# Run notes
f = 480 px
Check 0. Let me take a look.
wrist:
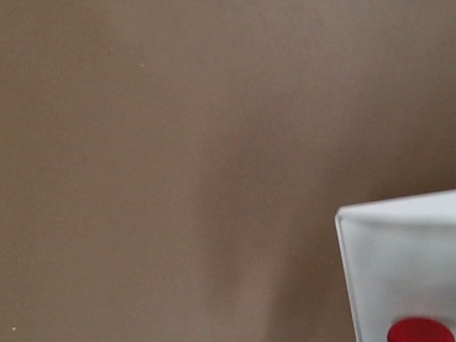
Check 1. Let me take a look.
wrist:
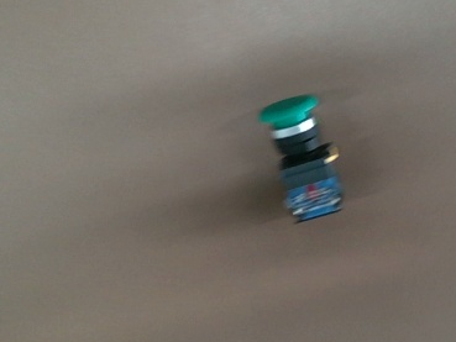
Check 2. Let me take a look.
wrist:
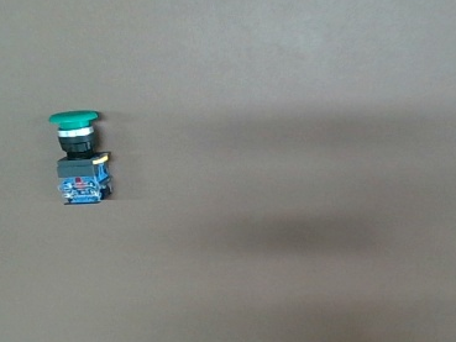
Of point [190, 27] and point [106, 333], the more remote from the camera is point [106, 333].
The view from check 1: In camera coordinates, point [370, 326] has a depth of 364 mm.
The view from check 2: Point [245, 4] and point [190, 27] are 50 mm apart.
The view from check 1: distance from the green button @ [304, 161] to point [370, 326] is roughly 155 mm
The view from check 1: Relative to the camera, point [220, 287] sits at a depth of 374 mm.
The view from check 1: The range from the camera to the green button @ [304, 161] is 308 mm.
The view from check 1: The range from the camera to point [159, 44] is 329 mm.
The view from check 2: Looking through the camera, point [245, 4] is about 402 mm away.
